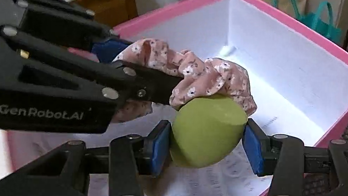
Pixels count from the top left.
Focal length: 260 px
The camera is separated from the pink box at <343, 56> by twenty-two centimetres.
A gripper closing on the green egg-shaped sponge at <207, 129> needs an opening of about four centimetres.
